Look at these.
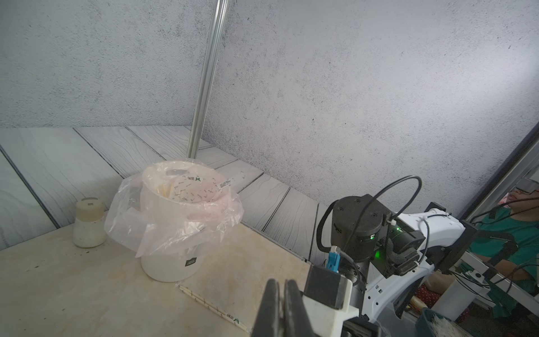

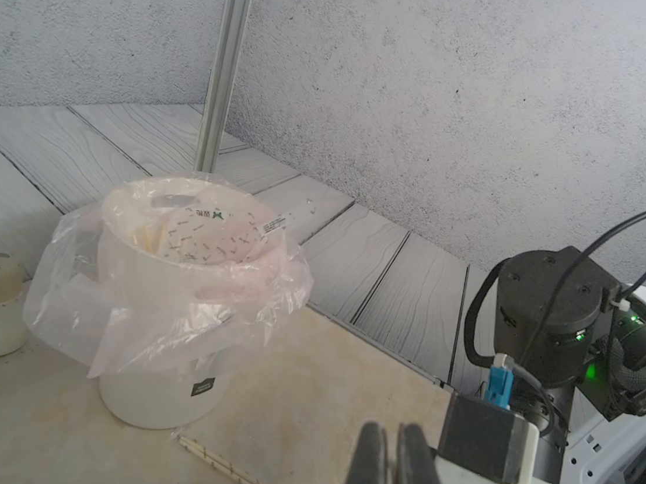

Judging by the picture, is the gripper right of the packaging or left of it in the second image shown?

right

